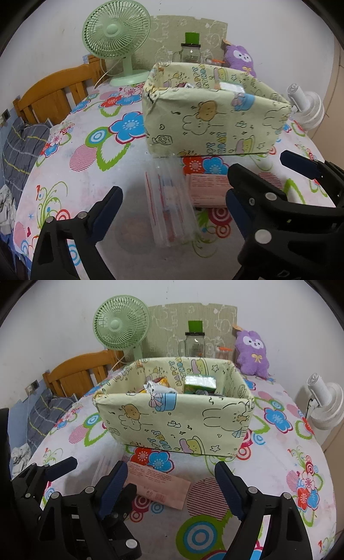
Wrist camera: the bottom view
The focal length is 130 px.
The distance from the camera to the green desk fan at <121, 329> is 31.3 cm.
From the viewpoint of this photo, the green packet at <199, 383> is 19.5 cm away.
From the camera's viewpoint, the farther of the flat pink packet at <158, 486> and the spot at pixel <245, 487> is the flat pink packet at <158, 486>.
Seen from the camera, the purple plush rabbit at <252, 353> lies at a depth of 35.6 cm.
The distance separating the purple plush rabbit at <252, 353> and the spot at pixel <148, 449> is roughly 47.4 cm.
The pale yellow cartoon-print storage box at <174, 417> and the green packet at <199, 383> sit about 9.0 cm from each other.
